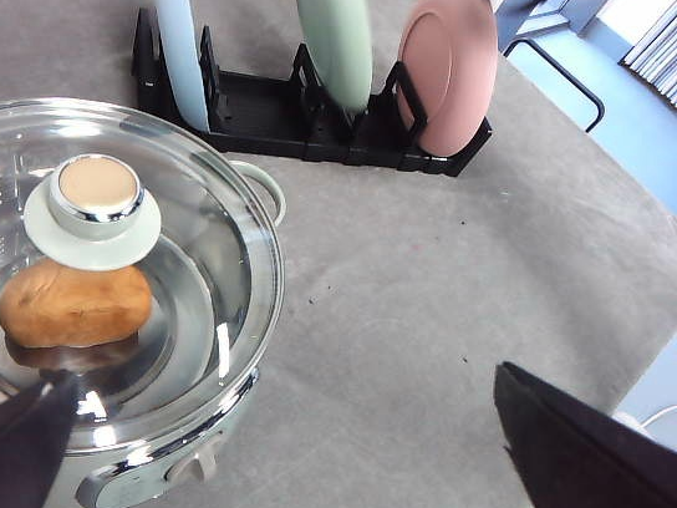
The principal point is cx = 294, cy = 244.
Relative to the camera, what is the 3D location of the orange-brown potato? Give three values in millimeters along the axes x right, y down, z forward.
(-138, 37, 356)
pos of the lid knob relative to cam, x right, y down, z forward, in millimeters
(-103, -28, 293)
